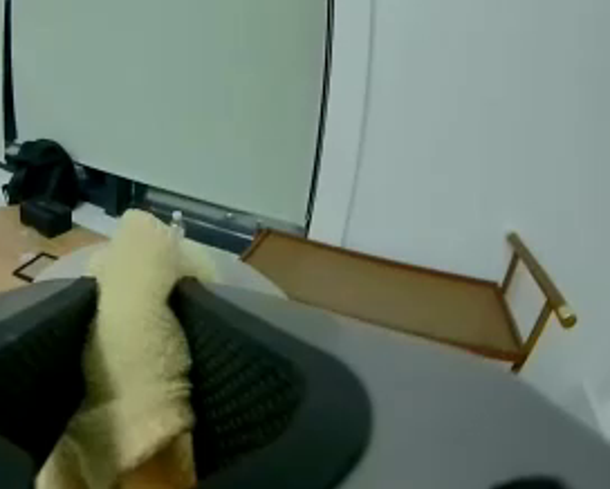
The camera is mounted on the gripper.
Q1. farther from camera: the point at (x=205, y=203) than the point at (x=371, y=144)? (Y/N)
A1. Y

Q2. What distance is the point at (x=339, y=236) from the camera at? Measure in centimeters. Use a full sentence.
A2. The point at (x=339, y=236) is at a depth of 107.2 centimetres.

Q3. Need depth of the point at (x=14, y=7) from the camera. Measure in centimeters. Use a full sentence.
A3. From the viewpoint of this photo, the point at (x=14, y=7) is 101.5 centimetres away.

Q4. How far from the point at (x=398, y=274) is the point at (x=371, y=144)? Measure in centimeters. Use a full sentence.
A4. The point at (x=371, y=144) and the point at (x=398, y=274) sit about 35.0 centimetres from each other.

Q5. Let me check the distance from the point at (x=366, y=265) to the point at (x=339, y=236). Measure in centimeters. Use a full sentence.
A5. A straight line from the point at (x=366, y=265) to the point at (x=339, y=236) would be 11.5 centimetres long.

